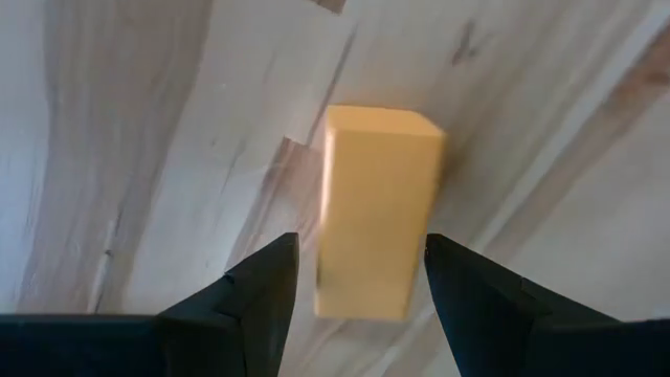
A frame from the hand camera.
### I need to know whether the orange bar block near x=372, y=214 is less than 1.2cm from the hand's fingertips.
no

